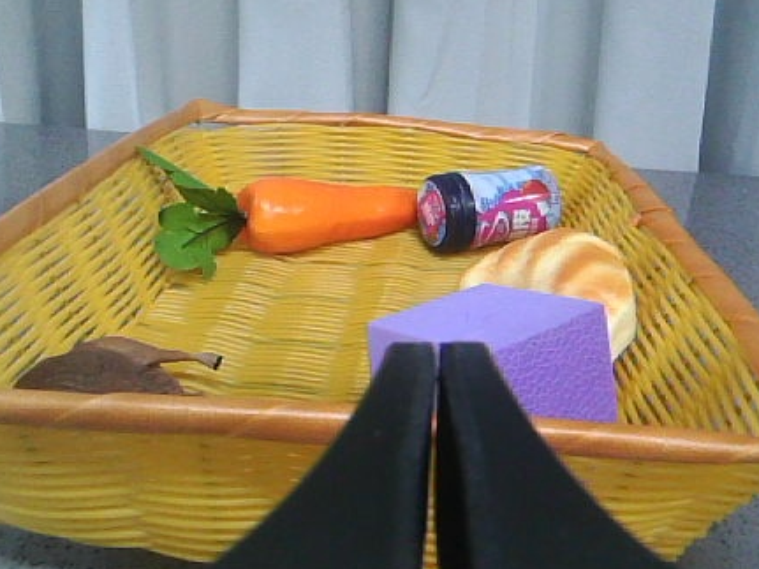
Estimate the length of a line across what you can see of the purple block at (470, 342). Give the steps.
Physical size ≈ 8.2 cm
Opposite edges: (370, 325), (612, 366)
Size in the image = √((612 − 370)² + (366 − 325)²) = 245 px
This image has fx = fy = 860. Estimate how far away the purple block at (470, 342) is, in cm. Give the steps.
Distance = focal length × physical size ÷ size in the image = 860 × 8.2 ÷ 245 = 28.8 cm
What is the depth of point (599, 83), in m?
0.74
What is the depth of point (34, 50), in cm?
76.9
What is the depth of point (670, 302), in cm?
37.0
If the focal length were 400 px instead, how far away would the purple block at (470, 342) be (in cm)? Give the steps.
Distance = focal length × physical size ÷ size in the image = 400 × 8.2 ÷ 245 = 13.4 cm
